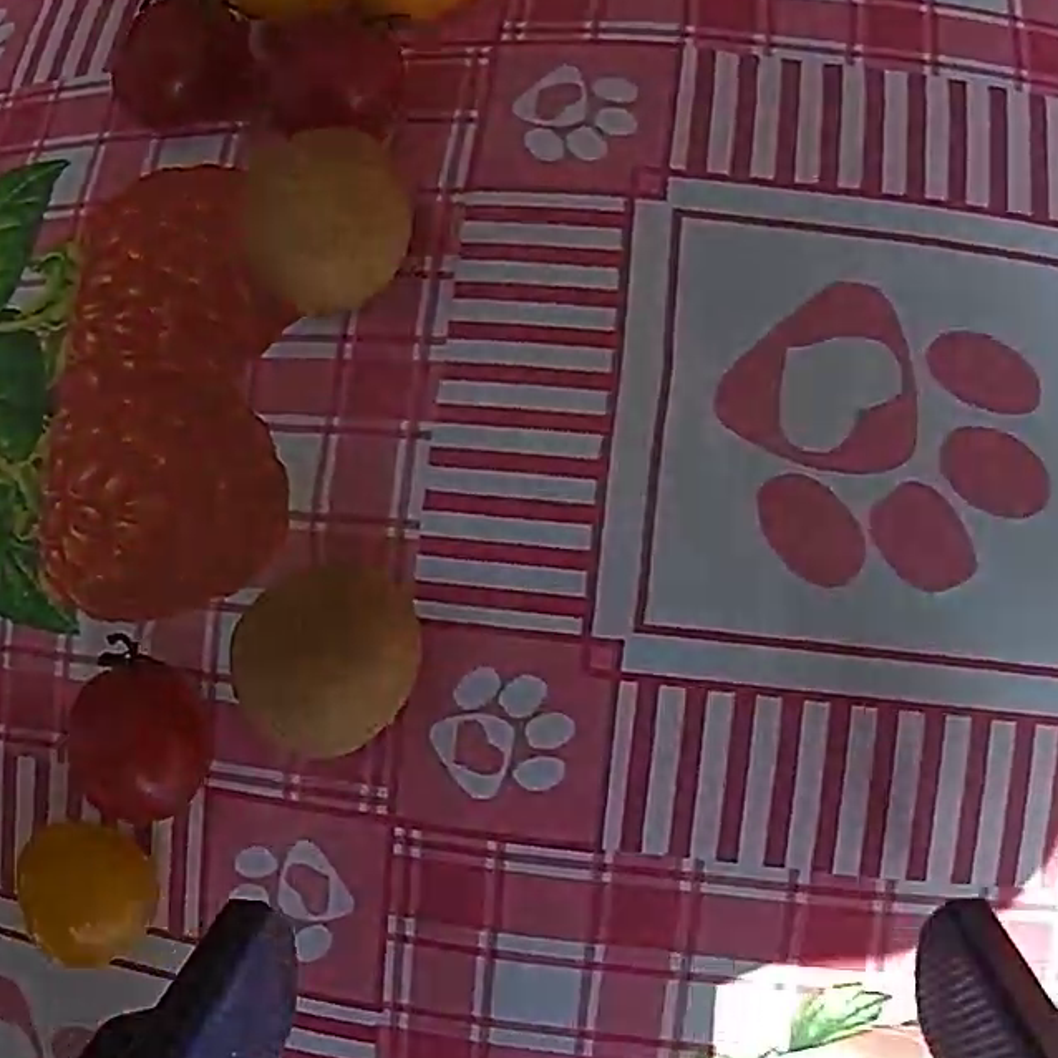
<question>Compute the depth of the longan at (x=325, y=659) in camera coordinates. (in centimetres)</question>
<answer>The longan at (x=325, y=659) sits about 12.3 cm away.</answer>
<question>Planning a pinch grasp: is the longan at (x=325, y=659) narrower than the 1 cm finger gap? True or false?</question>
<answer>false</answer>
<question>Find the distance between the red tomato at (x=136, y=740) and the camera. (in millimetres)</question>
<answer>Somewhere near 129 mm.</answer>
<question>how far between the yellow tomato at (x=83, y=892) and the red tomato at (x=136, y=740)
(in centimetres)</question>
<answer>About 2.4 cm.</answer>
